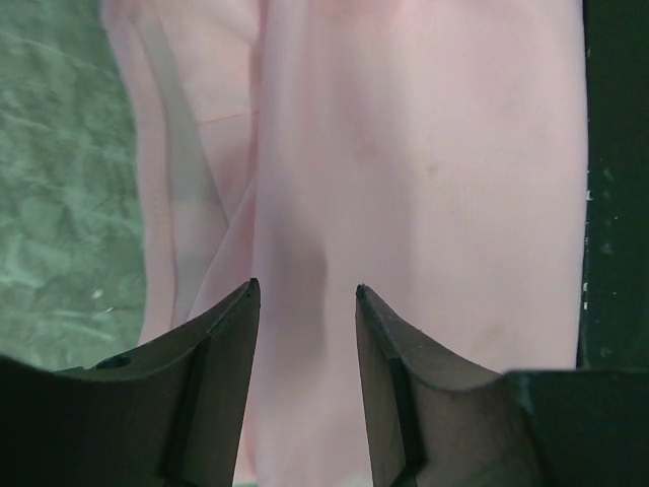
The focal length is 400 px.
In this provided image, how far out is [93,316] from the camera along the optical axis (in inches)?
7.35

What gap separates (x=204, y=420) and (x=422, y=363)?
48 millimetres

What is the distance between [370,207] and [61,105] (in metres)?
0.150

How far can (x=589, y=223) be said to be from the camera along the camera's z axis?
225mm

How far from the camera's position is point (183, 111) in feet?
0.615

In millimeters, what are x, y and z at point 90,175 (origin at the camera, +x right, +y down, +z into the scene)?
(-108, -33, 183)

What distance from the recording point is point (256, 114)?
0.632 ft

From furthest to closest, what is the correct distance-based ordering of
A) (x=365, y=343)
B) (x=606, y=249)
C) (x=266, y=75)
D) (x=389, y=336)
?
(x=606, y=249), (x=266, y=75), (x=365, y=343), (x=389, y=336)

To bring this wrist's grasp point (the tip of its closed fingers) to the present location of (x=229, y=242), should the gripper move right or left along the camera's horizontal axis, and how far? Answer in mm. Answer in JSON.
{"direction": "left", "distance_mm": 40}

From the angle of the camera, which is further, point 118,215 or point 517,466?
point 118,215

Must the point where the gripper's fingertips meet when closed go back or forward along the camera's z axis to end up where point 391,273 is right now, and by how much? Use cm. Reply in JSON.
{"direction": "forward", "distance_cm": 4.4}

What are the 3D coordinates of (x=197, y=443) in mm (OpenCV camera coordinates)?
(-26, 40, 80)

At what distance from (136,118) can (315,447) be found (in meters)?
0.180

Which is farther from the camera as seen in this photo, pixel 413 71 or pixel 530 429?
pixel 413 71

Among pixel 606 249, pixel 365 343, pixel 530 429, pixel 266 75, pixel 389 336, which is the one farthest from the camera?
pixel 606 249

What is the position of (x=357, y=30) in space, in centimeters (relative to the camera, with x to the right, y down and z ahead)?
(1.6, -10.0, 18.3)

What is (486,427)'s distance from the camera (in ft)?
0.132

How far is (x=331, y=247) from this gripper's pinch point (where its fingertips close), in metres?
0.042

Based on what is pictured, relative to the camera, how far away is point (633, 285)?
22.9 cm

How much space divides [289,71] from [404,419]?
16.2 centimetres

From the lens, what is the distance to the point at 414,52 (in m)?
0.185

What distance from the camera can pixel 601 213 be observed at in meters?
0.225

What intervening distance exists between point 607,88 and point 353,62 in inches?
5.94

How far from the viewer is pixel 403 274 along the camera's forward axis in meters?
0.194

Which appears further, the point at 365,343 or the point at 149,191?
the point at 149,191

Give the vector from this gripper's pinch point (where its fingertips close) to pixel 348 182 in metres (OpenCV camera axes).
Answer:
(0.018, -0.048, 0.038)

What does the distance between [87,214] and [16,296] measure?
0.049 meters
